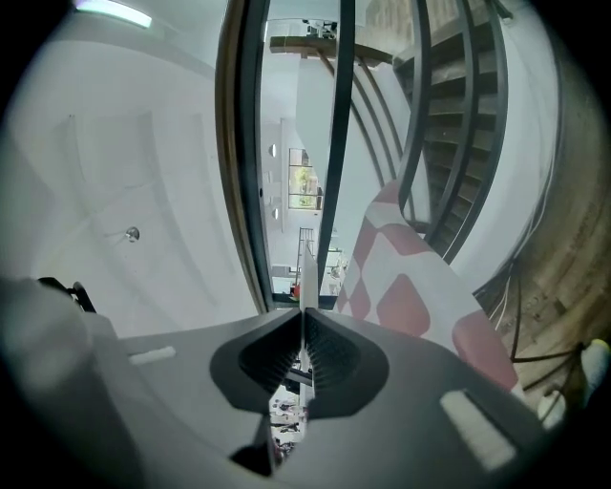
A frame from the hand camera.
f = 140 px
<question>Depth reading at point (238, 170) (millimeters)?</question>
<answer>276</answer>
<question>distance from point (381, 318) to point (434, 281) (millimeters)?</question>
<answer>98</answer>
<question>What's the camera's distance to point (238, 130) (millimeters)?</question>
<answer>231</answer>
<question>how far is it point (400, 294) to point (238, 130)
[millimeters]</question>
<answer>383</answer>
